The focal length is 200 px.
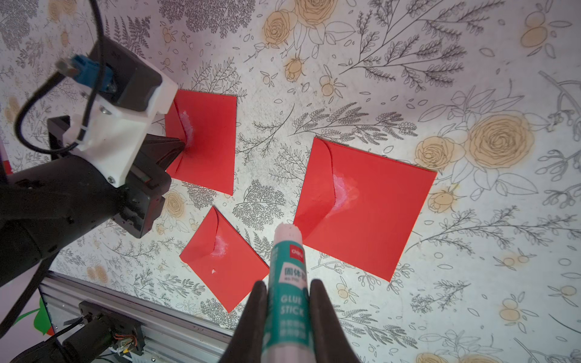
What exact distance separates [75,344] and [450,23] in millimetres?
669

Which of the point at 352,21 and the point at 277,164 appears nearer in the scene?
the point at 352,21

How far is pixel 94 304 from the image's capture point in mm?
436

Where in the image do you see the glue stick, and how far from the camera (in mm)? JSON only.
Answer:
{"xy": [288, 270], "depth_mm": 80}

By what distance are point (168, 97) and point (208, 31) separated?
0.105 meters

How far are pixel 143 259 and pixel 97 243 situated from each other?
0.130 metres

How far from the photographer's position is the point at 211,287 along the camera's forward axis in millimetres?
302

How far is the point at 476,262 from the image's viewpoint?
17.3 cm

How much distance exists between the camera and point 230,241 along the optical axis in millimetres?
270

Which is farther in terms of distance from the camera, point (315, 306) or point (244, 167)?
point (244, 167)

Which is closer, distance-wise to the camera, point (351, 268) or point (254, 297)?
point (254, 297)

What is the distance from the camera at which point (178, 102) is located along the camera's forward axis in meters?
0.252

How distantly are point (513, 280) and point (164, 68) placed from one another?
0.402 m

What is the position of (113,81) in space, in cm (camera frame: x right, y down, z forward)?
(-11.0, -5.7, 12.9)

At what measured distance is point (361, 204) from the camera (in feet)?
0.651

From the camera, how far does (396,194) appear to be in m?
0.186

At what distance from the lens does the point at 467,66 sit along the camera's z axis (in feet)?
0.494

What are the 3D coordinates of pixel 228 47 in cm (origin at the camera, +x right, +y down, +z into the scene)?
(-6.2, -13.0, 21.5)
